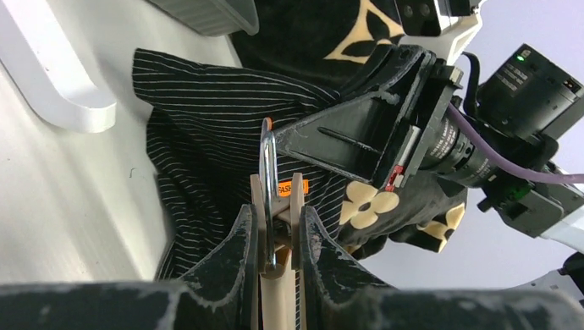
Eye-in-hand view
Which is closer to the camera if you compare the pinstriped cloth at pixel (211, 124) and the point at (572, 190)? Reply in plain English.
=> The pinstriped cloth at pixel (211, 124) is nearer.
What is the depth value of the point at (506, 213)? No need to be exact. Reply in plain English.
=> 13 in or so.
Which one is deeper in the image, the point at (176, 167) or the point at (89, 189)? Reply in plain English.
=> That would be the point at (176, 167).
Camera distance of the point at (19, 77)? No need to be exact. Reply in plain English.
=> 7 in or so.
